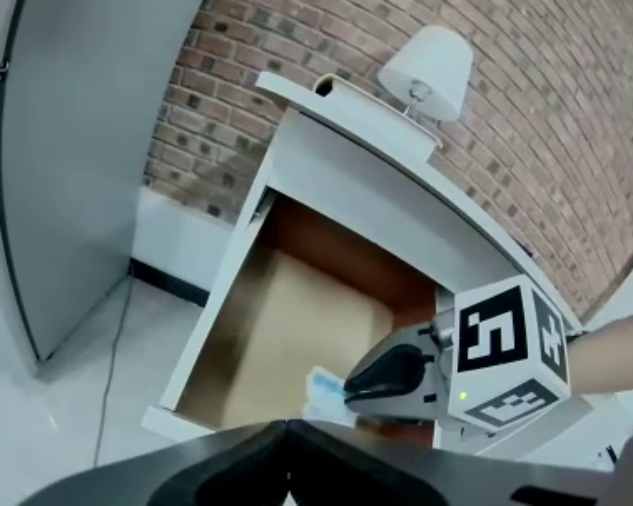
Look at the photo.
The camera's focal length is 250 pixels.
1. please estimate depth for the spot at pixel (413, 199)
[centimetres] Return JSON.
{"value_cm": 27.0}
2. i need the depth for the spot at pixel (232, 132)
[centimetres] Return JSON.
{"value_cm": 72.4}
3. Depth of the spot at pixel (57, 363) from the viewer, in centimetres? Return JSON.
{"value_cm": 42.4}
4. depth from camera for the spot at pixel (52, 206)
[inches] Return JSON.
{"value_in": 13.7}
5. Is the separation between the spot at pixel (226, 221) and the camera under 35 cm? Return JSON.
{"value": false}
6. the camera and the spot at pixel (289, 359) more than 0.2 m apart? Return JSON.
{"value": true}
